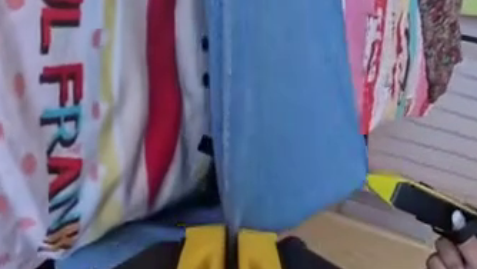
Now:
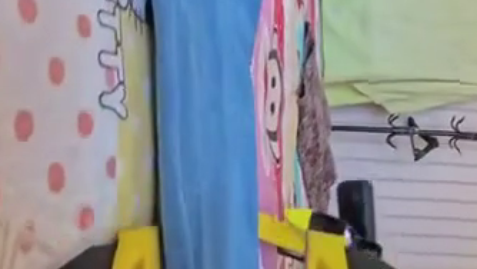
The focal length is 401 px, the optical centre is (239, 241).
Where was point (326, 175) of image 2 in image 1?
[450, 51]
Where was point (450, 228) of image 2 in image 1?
out of view
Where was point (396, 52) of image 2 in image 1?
out of view
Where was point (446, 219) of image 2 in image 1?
out of view
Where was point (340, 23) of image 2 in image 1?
out of view
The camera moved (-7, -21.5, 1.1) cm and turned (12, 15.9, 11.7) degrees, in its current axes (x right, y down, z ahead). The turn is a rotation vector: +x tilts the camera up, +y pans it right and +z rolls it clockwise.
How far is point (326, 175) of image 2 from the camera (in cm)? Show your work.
Same point in image 1: (450, 51)
Lens distortion: too large to triangulate
Depth ≈ 131.5 cm
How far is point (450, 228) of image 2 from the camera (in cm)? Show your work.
Same point in image 1: out of view, so can't triangulate
Depth ≈ 274.9 cm
